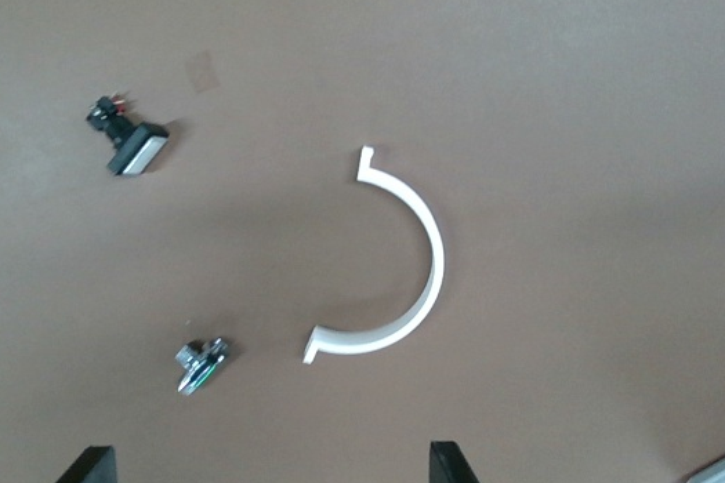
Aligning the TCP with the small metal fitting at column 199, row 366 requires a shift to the left.
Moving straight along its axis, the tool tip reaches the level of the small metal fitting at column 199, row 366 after 327 millimeters.
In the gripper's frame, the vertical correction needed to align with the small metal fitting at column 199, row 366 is 70 millimeters down.
